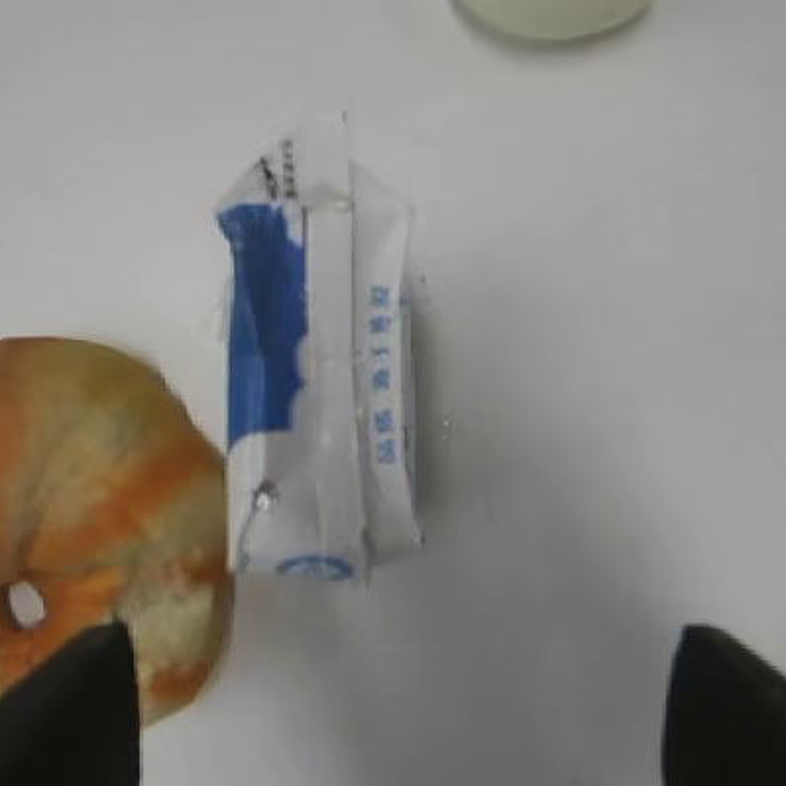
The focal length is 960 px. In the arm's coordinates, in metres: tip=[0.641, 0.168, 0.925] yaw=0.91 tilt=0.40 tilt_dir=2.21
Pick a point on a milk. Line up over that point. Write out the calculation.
Milk: at (317, 376)
Where the gripper would land: (330, 567)
Gap right in the image ~ -0.010 m
Gap up in the image ~ 0.043 m
Image right, in the arm's axes = (cos(yaw), sin(yaw)) = (cos(0.91), sin(0.91)) = (0.614, 0.790)
Image up, in the arm's axes = (-sin(yaw), cos(yaw)) = (-0.790, 0.614)
Move = gap right * image right + gap up * image up = -0.010 * (0.614, 0.790) + 0.043 * (-0.790, 0.614) = (-0.040, 0.019) m
New position = tip + move = (0.641, 0.168) + (-0.040, 0.019) = (0.601, 0.187) m
Distance to move = sqrt((-0.040)**2 + 0.019**2) = 0.044 m
Lined up to begin with (within 0.02 m)? 0.044 >= 0.02, so no
